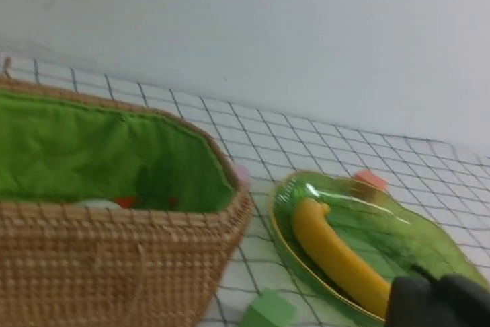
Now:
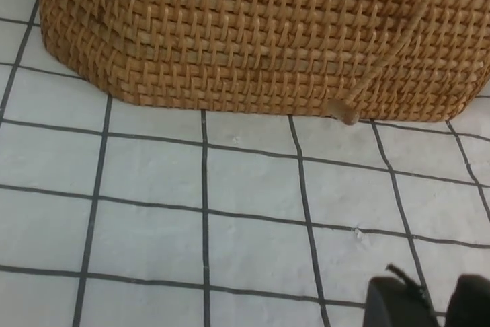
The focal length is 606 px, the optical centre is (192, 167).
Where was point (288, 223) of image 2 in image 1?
out of view
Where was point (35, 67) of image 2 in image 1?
out of view
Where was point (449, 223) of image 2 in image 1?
out of view
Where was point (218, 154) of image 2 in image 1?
out of view
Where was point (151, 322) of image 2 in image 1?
out of view
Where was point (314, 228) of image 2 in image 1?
out of view
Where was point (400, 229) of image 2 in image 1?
out of view
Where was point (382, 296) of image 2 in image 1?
on the gripper
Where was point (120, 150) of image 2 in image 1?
out of view
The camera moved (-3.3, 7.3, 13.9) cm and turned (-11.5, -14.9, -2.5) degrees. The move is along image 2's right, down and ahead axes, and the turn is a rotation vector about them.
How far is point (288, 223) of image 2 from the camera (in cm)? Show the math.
Match in image 1: out of view, so can't triangulate
Depth by eye ≈ 26.9 cm
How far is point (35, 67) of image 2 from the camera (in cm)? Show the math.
Match in image 1: out of view, so can't triangulate
Depth by eye ≈ 30.8 cm
